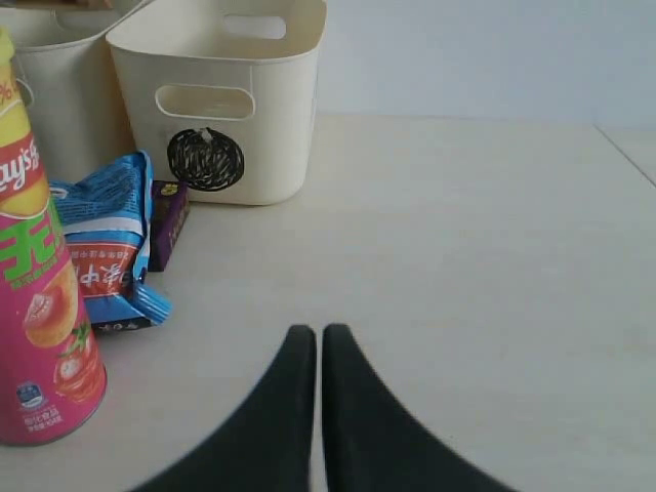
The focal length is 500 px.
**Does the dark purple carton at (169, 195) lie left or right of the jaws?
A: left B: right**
A

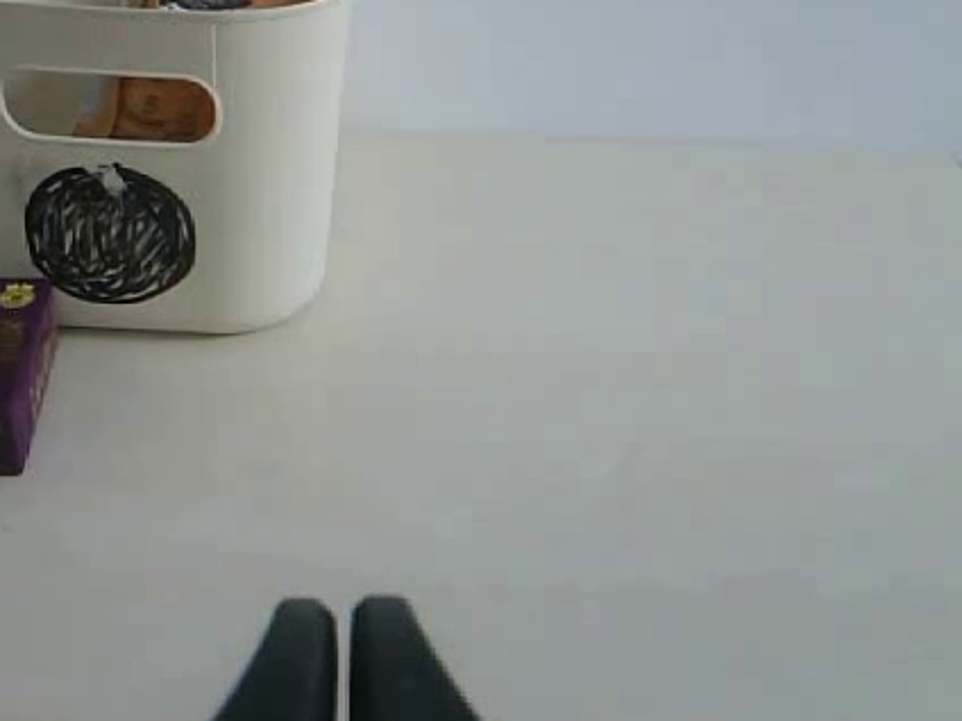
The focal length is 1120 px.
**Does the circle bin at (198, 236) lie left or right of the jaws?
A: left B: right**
A

